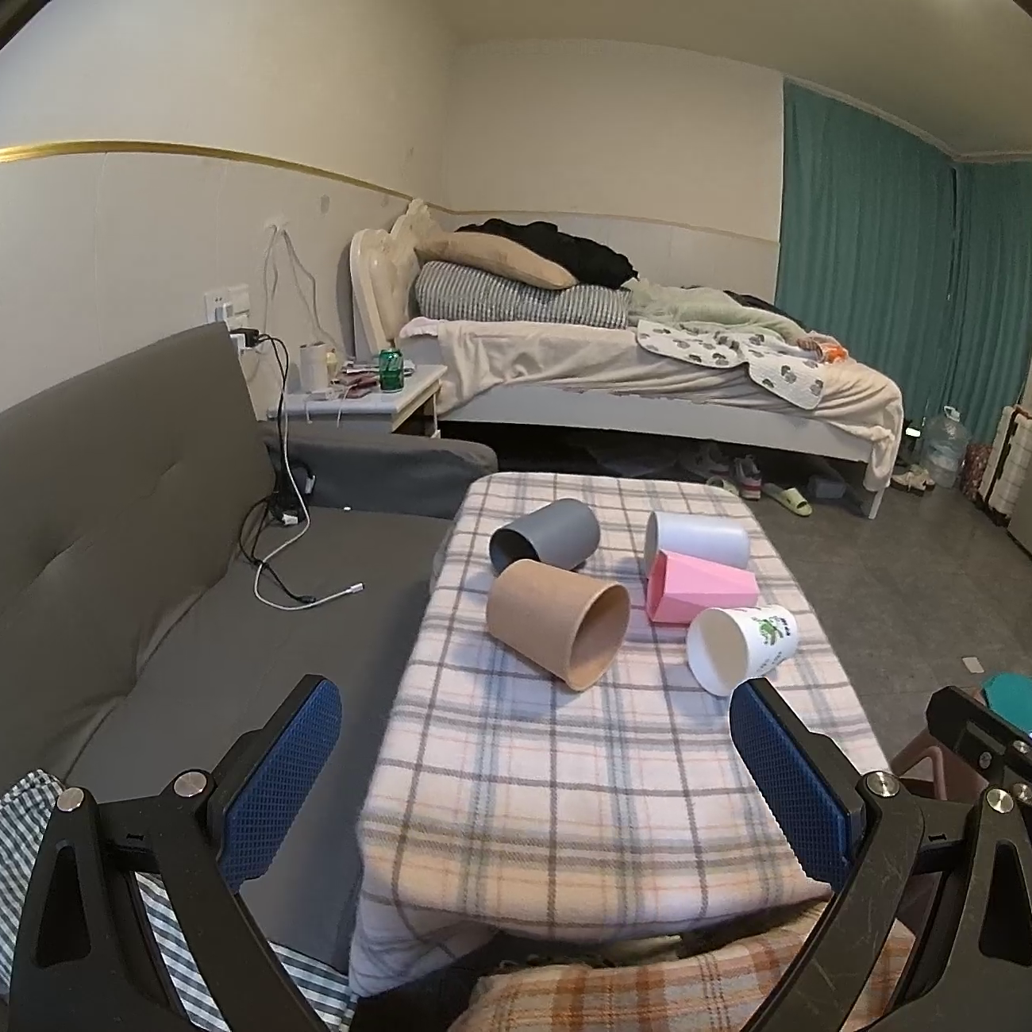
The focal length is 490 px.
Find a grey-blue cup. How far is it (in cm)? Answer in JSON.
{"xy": [562, 532], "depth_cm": 47.5}
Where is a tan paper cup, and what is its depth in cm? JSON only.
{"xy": [567, 621], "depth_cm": 34.0}
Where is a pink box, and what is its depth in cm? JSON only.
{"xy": [686, 586], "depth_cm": 41.5}
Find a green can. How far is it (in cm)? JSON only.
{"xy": [390, 360], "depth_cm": 119.8}
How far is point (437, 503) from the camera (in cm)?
100.8
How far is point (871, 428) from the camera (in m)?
1.528
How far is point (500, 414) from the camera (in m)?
1.699
